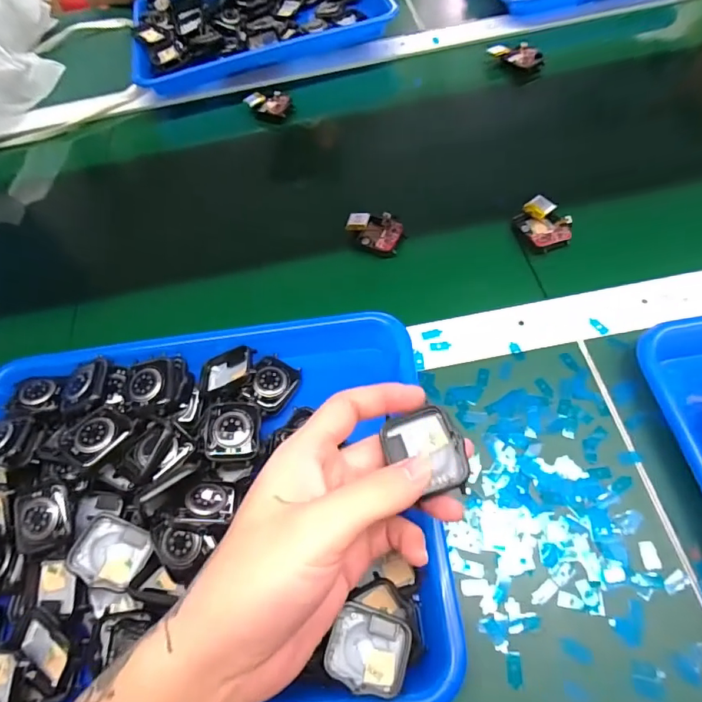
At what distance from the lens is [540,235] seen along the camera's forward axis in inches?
15.94

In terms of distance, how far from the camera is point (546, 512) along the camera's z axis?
0.305m

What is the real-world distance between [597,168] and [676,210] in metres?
0.558

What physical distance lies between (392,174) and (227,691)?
3.571ft

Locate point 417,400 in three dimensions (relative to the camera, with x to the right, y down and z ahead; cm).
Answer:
(3.5, 2.6, 24.8)

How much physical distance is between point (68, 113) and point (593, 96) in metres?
0.958

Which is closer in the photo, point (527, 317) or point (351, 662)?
point (351, 662)

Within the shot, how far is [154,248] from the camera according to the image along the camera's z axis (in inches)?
88.14

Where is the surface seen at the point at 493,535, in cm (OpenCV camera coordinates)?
(9.1, 11.8, 30.0)

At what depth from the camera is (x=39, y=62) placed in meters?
0.626

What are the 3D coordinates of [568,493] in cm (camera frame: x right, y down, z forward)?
(14.3, 9.4, 30.9)

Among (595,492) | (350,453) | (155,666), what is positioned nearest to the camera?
(155,666)

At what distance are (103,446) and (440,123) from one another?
101.6cm

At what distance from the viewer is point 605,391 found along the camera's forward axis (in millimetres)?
341

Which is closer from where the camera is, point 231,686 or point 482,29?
point 231,686

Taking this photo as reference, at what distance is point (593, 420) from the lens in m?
0.330

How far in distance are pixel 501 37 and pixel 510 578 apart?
0.613 meters

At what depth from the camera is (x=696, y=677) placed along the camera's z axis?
0.254m

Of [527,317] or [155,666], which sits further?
[527,317]

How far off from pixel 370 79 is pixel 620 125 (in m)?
0.660

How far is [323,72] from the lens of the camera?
1.956 ft

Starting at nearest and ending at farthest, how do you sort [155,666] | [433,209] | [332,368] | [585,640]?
[155,666]
[585,640]
[332,368]
[433,209]

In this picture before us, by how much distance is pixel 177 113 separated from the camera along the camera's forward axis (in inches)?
24.05
